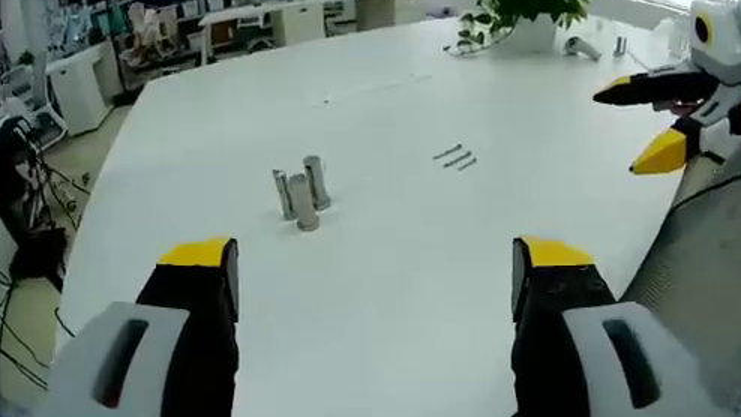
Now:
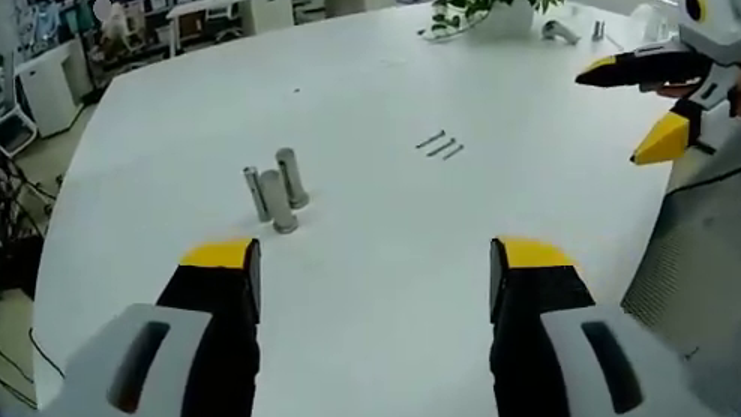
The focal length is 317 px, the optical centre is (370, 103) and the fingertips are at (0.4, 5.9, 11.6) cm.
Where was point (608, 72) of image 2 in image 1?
[623, 91]
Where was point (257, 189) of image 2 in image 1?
[285, 191]
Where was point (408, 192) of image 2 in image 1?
[424, 199]
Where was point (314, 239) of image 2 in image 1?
[336, 238]
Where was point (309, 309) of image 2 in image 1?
[326, 301]
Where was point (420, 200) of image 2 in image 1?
[435, 206]
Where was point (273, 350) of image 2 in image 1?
[292, 342]
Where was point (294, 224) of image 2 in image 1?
[316, 223]
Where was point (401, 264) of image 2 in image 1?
[413, 263]
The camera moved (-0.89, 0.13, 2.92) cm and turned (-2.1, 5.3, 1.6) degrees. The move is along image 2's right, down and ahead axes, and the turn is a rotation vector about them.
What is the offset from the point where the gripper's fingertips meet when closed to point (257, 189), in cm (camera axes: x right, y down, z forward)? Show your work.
In image 1: (285, 191)
Lens distortion: small
Without the rotation = (285, 191) rotated by (2.1, -5.3, -1.6) degrees = (256, 184)
Shift in y = 184 - 189 = -5 px, too small to triangulate
Depth ~ 28.3 cm
Right of the camera ~ -10.8 cm
Down from the camera ~ 8.3 cm
From the fingertips = (right, down, depth) - fingertips = (-10.8, 8.3, 28.3) - (0.4, 5.9, 11.6) = (-11.2, 2.4, 16.7) cm
Between the fingers? no
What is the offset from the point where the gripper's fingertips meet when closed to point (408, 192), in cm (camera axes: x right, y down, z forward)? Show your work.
In image 1: (424, 199)
Lens distortion: too large to triangulate
Depth ~ 33.0 cm
Right of the camera ~ 4.2 cm
Down from the camera ~ 9.6 cm
From the fingertips = (right, down, depth) - fingertips = (4.2, 9.6, 33.0) - (0.4, 5.9, 11.6) = (3.8, 3.7, 21.4) cm
Between the fingers? no
